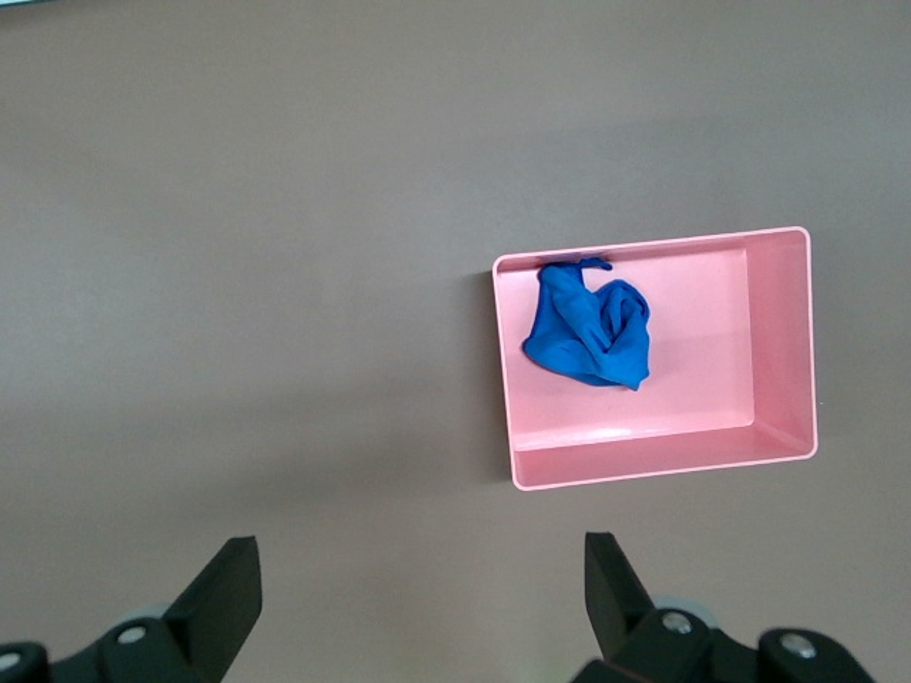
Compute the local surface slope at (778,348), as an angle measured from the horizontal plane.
83 degrees
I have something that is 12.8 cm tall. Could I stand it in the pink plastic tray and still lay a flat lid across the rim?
no
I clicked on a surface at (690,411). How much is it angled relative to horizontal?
0 degrees
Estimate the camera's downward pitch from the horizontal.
84 degrees
